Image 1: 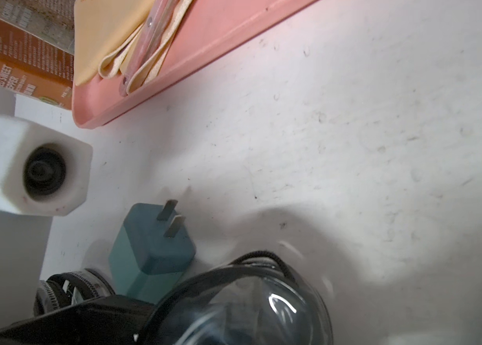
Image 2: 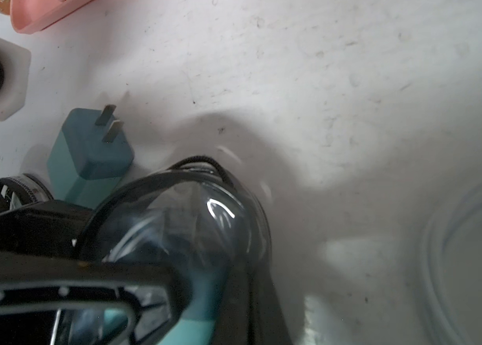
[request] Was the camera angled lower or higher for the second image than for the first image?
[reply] Lower.
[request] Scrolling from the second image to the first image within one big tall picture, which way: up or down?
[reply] Up.
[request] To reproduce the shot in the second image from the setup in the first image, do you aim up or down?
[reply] Down.
